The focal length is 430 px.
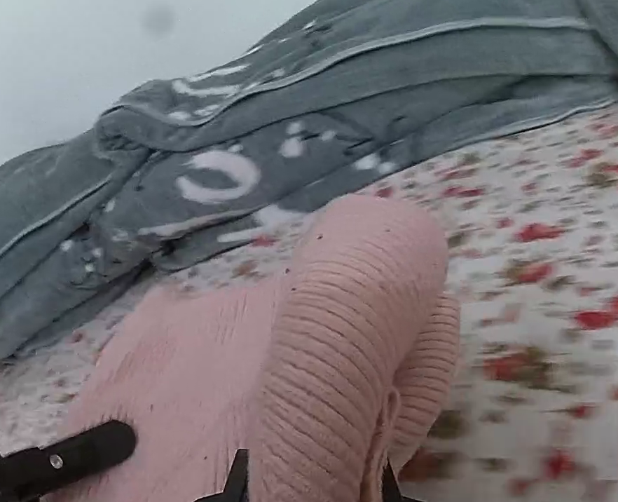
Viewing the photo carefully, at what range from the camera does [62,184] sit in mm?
585

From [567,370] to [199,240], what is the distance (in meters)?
0.451

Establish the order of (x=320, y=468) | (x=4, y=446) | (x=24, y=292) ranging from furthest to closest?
(x=24, y=292) > (x=4, y=446) > (x=320, y=468)

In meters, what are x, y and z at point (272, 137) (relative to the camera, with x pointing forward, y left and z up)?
(0.463, 0.039, 0.126)

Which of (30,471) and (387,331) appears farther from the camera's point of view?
(30,471)

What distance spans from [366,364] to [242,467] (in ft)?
0.123

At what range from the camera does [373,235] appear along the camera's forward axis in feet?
0.414

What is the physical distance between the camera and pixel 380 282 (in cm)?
11.2

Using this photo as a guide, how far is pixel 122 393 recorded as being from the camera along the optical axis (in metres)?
0.194

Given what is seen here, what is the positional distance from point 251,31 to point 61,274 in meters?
0.519

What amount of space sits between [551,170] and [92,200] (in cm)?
55.8

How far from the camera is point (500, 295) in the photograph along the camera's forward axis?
22.8cm

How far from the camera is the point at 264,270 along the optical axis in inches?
17.12

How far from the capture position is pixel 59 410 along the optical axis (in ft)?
1.400

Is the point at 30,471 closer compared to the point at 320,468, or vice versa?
the point at 320,468

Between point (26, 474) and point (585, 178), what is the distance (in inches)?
15.37

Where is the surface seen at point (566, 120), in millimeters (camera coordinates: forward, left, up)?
(371, -255, 148)

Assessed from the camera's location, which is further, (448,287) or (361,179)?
(361,179)

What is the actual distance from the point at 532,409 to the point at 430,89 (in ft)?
1.123

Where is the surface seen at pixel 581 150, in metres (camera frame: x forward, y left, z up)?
(0.320, -0.234, 0.102)

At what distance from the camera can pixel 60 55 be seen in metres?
0.730

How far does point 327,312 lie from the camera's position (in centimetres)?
10.4

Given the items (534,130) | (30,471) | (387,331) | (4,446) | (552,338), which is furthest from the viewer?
(4,446)
